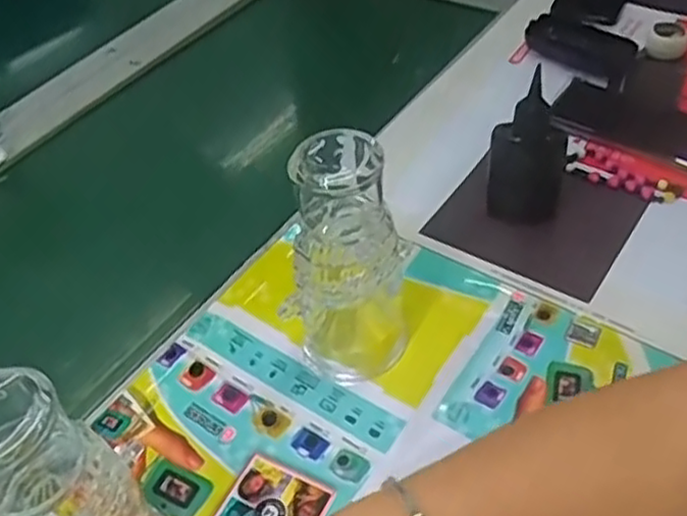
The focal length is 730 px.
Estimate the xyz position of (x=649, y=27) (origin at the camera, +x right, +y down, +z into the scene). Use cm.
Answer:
(31.8, -24.0, 75.9)

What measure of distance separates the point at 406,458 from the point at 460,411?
0.161ft

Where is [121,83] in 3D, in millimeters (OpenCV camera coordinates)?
(-252, -198, 830)

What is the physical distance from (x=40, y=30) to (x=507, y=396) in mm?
1031

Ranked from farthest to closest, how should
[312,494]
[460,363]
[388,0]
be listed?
[388,0] > [460,363] > [312,494]

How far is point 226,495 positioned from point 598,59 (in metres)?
0.572

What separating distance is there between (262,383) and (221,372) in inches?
1.29

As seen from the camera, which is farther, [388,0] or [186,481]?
[388,0]

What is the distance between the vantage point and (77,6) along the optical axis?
1.180 meters

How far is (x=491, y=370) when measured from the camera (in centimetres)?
51.1

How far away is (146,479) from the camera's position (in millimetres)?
475

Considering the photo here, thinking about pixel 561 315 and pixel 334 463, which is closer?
pixel 334 463

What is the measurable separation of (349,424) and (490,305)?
0.463ft

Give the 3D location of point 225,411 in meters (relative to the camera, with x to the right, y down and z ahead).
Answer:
(-0.082, 0.106, 0.506)

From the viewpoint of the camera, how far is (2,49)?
3.894ft

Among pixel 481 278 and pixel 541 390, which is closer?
pixel 541 390

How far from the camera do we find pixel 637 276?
550 millimetres

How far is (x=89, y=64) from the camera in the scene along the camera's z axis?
0.816 m

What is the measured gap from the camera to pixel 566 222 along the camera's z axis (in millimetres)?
616

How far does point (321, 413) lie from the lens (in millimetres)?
499

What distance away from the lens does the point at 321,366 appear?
20.43 inches

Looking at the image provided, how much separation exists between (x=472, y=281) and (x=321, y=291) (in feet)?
0.511

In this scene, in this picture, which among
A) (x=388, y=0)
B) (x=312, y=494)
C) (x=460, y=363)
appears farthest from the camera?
(x=388, y=0)
